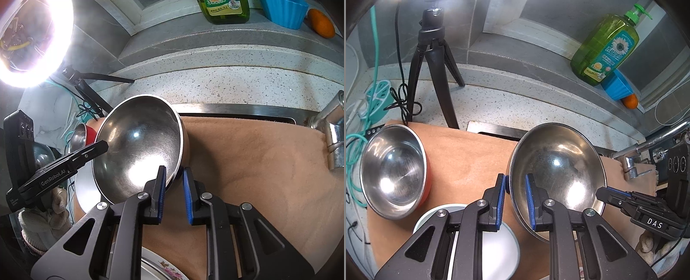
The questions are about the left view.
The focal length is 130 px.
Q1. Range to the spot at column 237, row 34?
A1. 6.3 in.

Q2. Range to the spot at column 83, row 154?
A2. 5.4 in.

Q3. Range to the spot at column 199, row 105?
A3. 9.3 in.

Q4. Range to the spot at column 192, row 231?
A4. 5.9 in.

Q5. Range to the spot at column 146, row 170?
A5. 6.8 in.

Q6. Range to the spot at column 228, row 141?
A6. 6.6 in.

